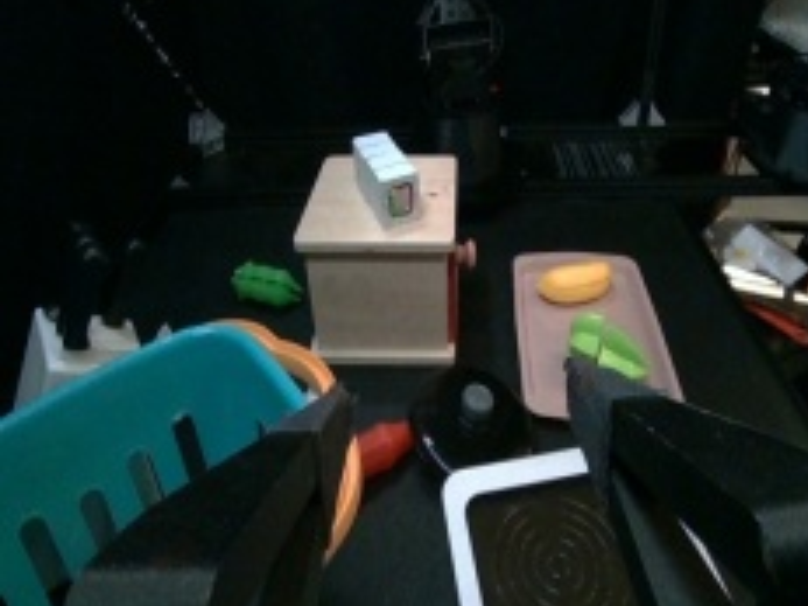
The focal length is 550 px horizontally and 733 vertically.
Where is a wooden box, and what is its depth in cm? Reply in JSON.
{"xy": [379, 292], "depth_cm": 50.5}
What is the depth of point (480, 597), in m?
0.35
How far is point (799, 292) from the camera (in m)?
0.87
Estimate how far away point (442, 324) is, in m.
0.52
